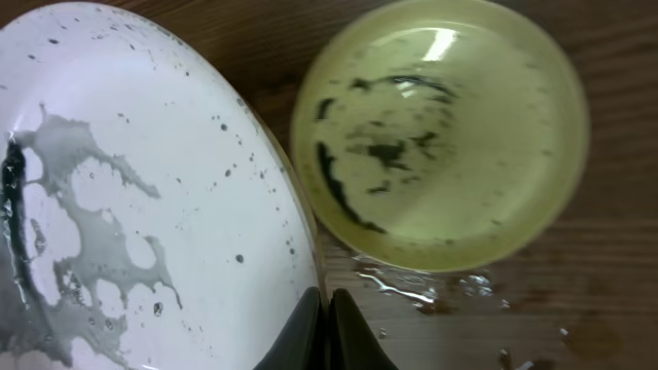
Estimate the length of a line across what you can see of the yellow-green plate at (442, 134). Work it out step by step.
Real size: about 20.3 cm
Edge pixels: (291, 136), (588, 136)
Size in pixels = 588 - 291 = 297 px
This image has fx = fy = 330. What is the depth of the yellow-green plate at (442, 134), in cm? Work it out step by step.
Depth = focal length * real size / size in pixels = 330 * 20.3 / 297 = 22.6 cm
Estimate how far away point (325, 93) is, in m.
0.248
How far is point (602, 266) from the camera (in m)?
0.231
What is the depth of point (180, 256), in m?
0.119
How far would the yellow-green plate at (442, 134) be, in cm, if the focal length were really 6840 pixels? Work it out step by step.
Depth = focal length * real size / size in pixels = 6840 * 20.3 / 297 = 467.5 cm
